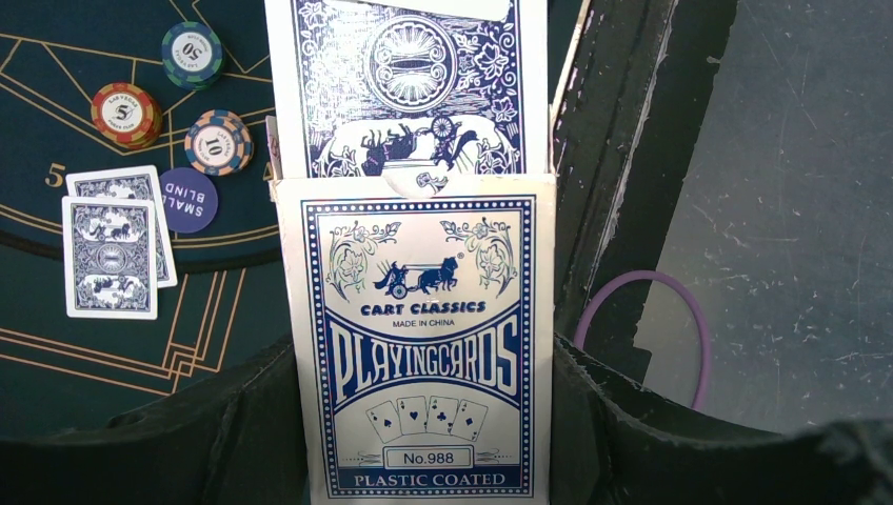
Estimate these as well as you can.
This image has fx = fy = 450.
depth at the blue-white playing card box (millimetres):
105
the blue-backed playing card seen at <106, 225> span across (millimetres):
65
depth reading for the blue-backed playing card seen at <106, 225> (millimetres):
323
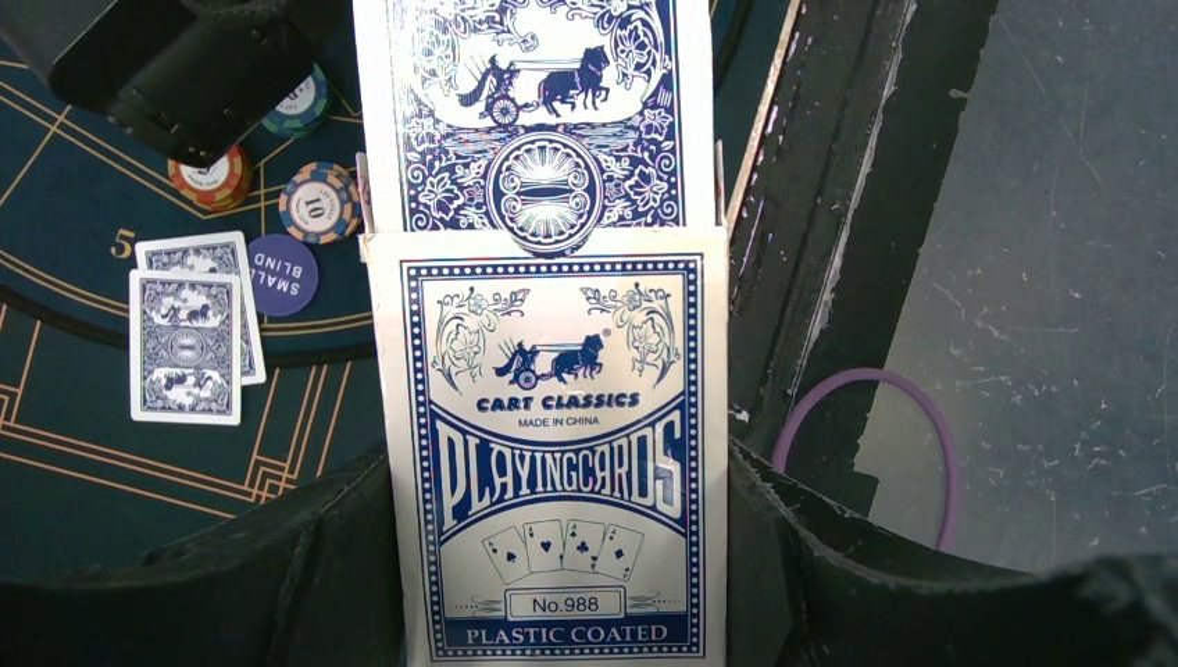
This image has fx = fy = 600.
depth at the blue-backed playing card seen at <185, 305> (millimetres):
341
